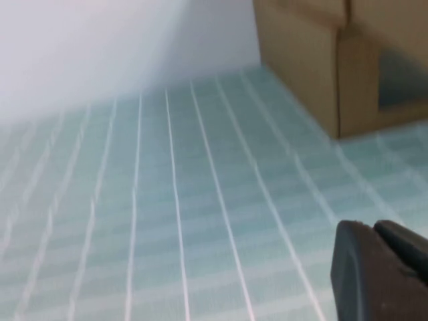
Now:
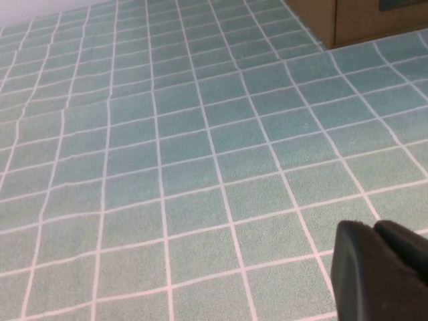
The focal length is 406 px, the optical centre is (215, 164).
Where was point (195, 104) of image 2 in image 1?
[213, 192]
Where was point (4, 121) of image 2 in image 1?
[37, 209]
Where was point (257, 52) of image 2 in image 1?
[268, 142]
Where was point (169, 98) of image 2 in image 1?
[189, 186]
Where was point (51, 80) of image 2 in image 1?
[81, 169]
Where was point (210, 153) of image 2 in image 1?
[228, 240]
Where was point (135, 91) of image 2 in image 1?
[158, 180]
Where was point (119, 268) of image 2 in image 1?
out of view
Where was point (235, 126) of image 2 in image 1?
[250, 213]
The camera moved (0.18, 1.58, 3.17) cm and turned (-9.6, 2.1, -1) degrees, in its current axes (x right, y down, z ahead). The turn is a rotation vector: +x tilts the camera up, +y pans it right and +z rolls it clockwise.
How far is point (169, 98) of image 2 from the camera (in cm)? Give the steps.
Match in image 1: (189, 186)
Lens distortion: small
Corrected for the turn = (189, 186) rotated by (9.6, -2.1, 1) degrees = (174, 117)
Parallax in y = 117 - 98 = 19 px
Pixels from centre = 117 - 164 = -47 px
Depth = (focal length * move down - pixels from centre * move ahead) / parallax = (406 * 1.58 - (-47) * 3.17) / 19 = (641.48 - (-148.99)) / 19 = 790.47 / 19 = 41.6 cm
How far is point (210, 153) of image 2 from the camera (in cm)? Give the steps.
Match in image 1: (228, 240)
Lens distortion: small
Corrected for the turn = (228, 240) rotated by (9.6, -2.1, 1) degrees = (212, 171)
Parallax in y = 171 - 153 = 18 px
Pixels from centre = 171 - 164 = 7 px
Depth = (focal length * move down - pixels from centre * move ahead) / parallax = (406 * 1.58 - 7 * 3.17) / 18 = (641.48 - 22.19) / 18 = 619.29 / 18 = 34.4 cm
